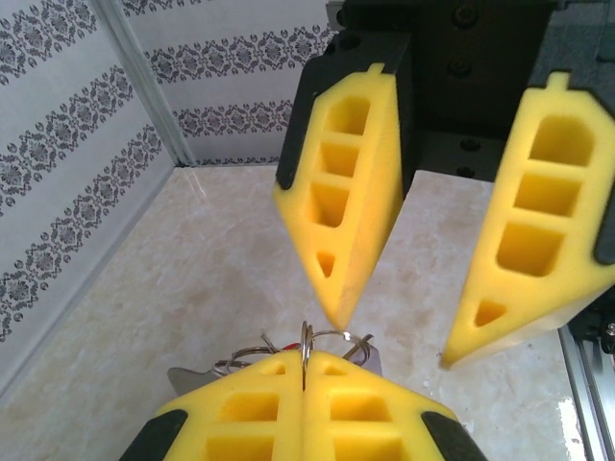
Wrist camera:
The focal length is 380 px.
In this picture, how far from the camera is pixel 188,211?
Around 0.750 m.
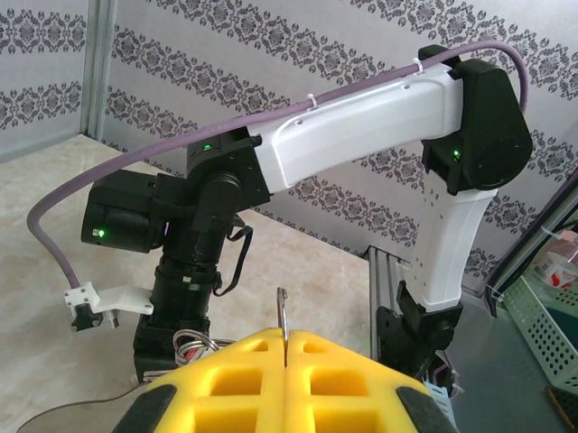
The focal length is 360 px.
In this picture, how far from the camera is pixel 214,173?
Around 0.281 m.
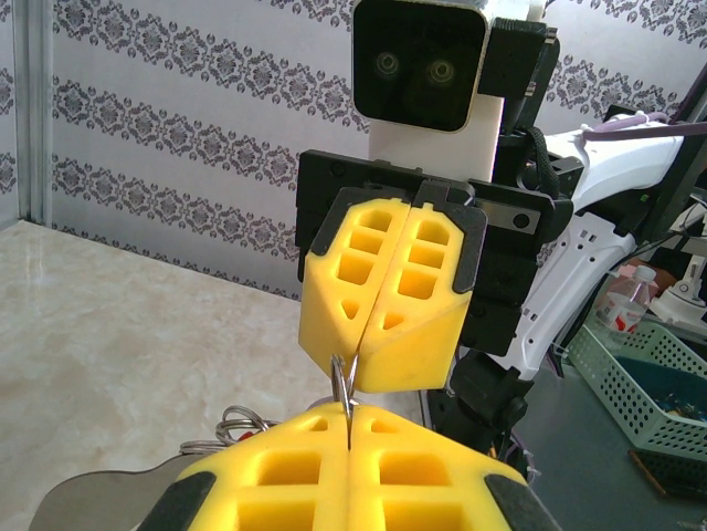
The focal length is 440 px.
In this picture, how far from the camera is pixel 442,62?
Around 0.141 m.
